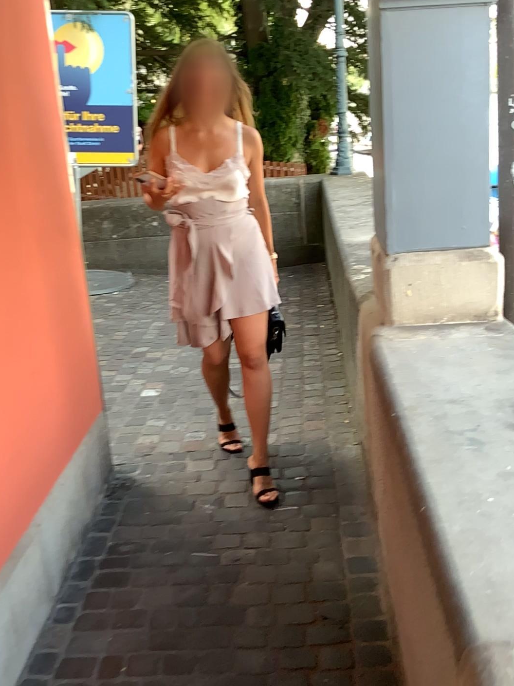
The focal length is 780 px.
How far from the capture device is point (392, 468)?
172 centimetres

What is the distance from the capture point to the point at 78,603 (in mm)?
2357

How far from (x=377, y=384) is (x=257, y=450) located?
2.71ft

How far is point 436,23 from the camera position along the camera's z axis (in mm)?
2131

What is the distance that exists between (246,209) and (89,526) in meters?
1.24

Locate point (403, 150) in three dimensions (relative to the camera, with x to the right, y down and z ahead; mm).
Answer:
(430, -563, 2262)

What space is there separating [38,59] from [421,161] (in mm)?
1313

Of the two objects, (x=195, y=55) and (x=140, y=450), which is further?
(x=140, y=450)

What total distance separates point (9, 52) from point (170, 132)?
63 centimetres

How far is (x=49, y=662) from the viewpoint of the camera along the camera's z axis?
2.12 meters

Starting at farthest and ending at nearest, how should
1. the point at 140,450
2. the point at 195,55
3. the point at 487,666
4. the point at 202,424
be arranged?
the point at 202,424
the point at 140,450
the point at 195,55
the point at 487,666

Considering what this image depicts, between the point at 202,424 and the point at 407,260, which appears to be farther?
the point at 202,424

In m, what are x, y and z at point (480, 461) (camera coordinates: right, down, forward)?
(0.43, 0.23, 1.52)

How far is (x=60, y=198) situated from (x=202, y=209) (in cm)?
52

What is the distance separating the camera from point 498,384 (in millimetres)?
1907

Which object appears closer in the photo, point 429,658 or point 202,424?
point 429,658

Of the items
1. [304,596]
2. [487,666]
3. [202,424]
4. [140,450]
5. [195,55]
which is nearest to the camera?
[487,666]

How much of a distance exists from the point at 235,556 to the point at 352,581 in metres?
0.39

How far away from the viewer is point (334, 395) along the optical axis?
382 centimetres

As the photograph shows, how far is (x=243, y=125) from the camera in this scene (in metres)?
2.78

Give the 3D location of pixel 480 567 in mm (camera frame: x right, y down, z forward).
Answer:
(331, 331, 1186)

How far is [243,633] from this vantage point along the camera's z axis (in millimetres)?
2172

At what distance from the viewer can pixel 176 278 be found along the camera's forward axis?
2.84m
